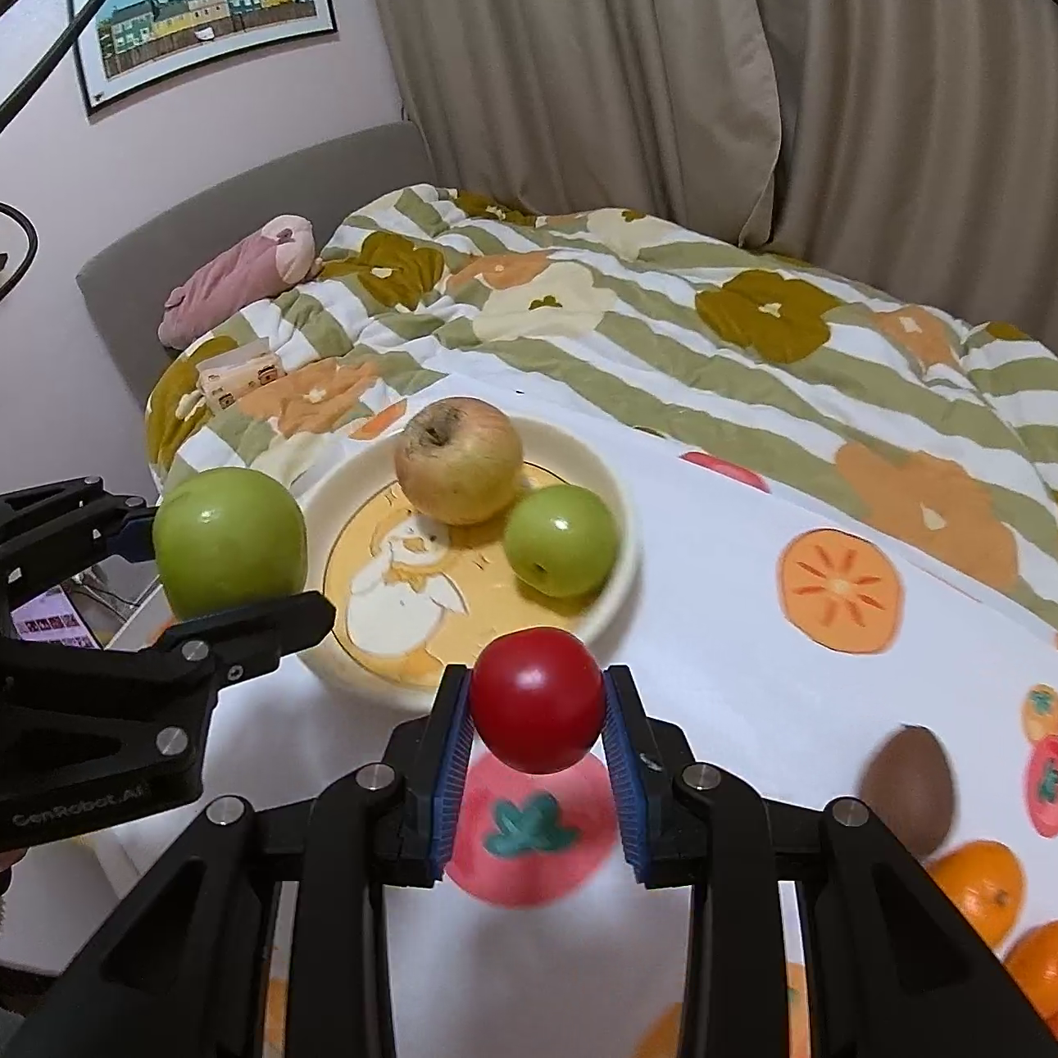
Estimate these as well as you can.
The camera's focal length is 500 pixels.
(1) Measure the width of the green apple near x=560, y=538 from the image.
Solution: About 53 mm.
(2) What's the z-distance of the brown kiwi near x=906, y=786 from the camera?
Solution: About 146 mm.
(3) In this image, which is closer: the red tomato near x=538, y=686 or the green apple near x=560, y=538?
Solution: The red tomato.
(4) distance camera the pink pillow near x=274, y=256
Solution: About 781 mm.
